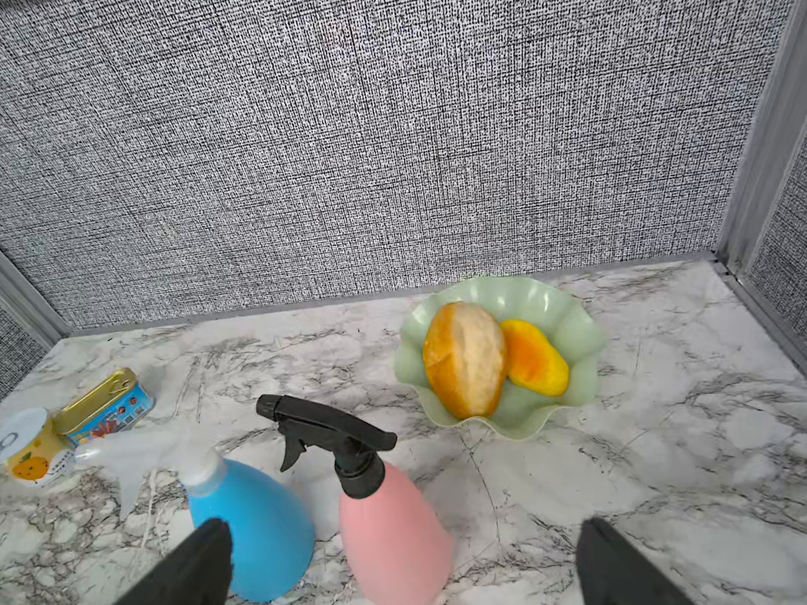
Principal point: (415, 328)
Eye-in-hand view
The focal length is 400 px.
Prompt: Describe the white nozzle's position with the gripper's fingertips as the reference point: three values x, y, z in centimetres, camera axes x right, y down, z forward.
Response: -16.2, 3.3, 19.0

